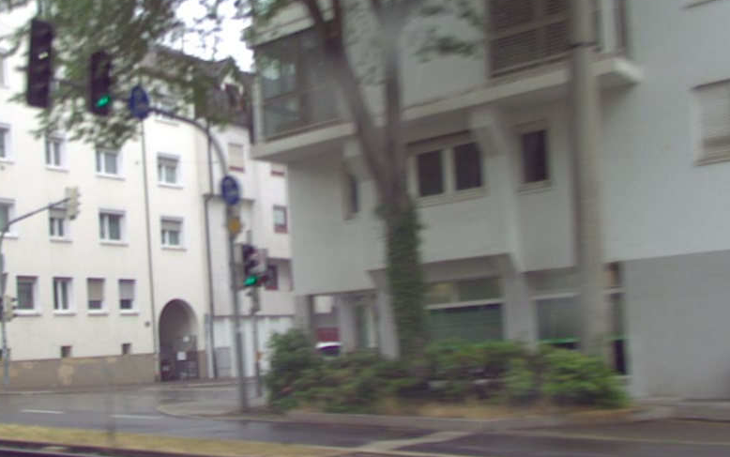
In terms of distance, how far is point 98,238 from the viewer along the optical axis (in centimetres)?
3674

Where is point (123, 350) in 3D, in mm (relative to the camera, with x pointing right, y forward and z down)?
(-9923, 37655, 4837)

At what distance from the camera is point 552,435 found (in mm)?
13662

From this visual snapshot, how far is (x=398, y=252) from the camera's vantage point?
16597 mm

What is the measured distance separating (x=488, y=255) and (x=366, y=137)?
11.6 ft

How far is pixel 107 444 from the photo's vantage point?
11887 mm

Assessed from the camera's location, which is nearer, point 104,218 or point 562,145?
point 562,145

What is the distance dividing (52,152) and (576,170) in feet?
75.6

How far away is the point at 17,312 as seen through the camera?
3272 centimetres

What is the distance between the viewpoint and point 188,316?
41.8 m

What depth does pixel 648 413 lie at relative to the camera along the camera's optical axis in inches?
587

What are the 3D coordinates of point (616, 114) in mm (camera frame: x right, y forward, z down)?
(4416, 18655, -1931)

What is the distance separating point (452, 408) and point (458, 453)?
3629mm

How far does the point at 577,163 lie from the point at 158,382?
2439 cm

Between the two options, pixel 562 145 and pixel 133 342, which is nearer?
pixel 562 145

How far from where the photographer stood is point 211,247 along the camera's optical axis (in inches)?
1685

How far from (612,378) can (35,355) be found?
24123 millimetres

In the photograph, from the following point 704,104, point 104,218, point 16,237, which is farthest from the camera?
point 104,218

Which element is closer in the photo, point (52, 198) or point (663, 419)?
point (663, 419)

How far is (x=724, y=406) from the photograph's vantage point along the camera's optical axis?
50.9 feet

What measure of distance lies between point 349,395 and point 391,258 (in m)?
4.76

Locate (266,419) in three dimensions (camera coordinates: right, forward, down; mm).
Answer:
(-1702, 16283, 3258)

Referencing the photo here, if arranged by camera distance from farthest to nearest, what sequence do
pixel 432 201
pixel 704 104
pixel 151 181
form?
pixel 151 181 → pixel 432 201 → pixel 704 104
